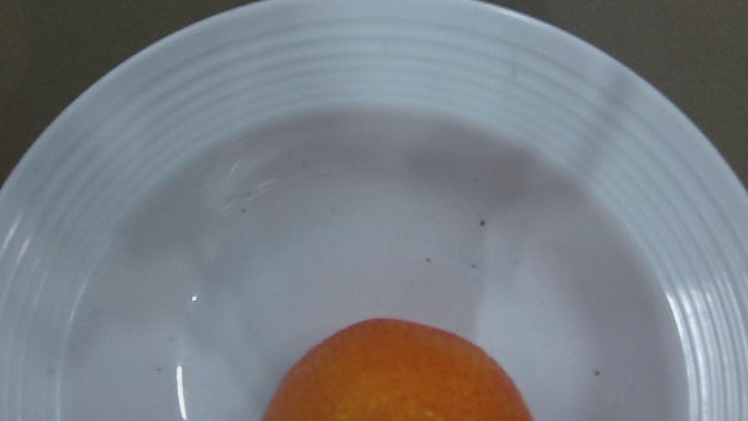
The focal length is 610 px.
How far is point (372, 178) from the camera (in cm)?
16.8
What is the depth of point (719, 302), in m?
0.149
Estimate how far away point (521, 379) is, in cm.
17.3
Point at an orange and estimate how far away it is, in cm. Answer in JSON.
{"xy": [385, 374], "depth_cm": 13.5}
